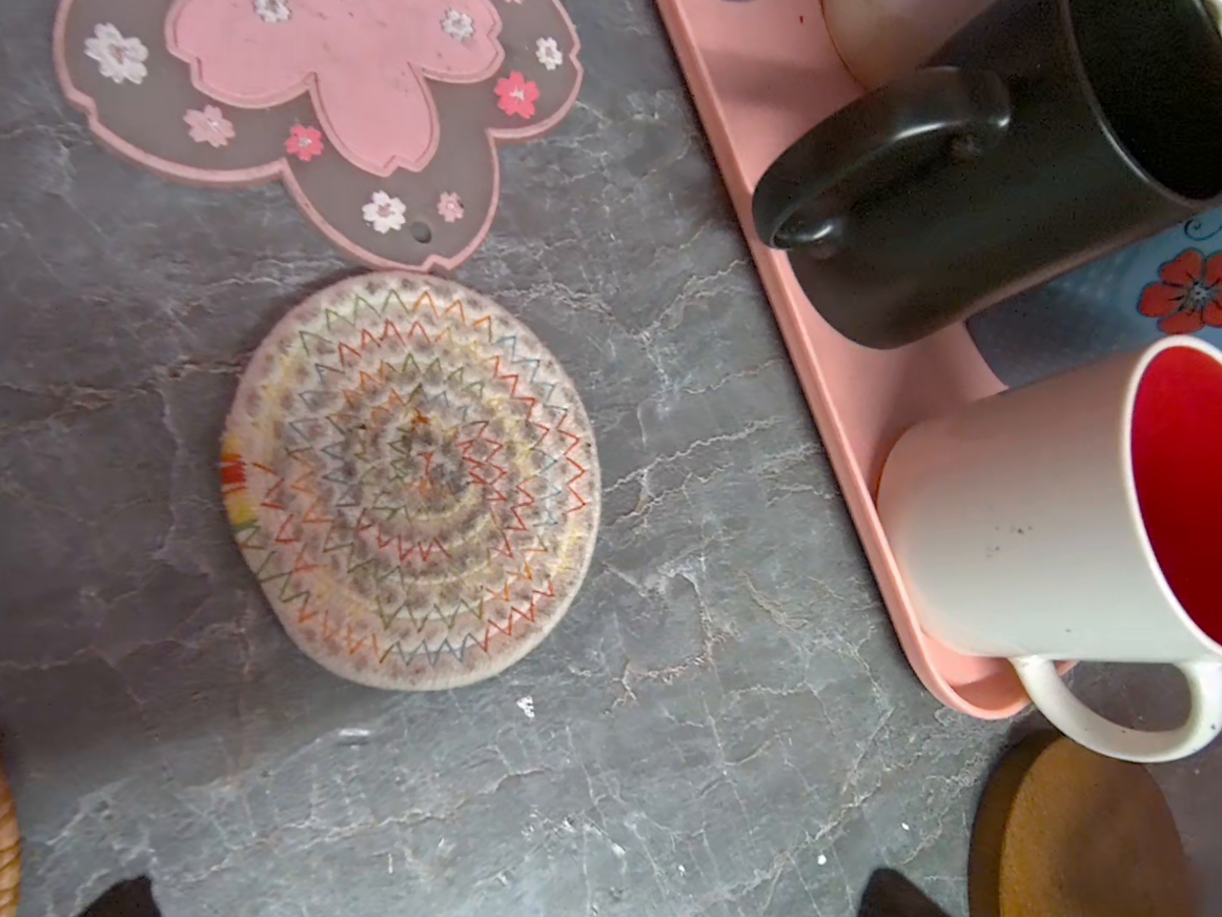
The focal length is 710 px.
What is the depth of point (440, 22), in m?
0.22
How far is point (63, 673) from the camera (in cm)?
16.0
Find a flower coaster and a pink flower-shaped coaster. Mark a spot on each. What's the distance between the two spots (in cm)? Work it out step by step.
Flower coaster: pixel (405, 450), depth: about 19.0 cm
Pink flower-shaped coaster: pixel (314, 38), depth: about 20.5 cm
Offset across the image: about 11.5 cm
Depth offset = 20.5 - 19.0 = 1.5 cm
Total distance = sqrt(offset across the image^2 + depth offset^2) = sqrt(11.5^2 + 1.5^2) = 11.6 cm
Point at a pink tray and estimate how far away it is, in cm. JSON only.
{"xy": [762, 69], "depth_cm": 27.1}
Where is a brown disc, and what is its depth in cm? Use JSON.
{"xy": [1078, 862], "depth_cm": 25.8}
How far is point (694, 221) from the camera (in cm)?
25.1
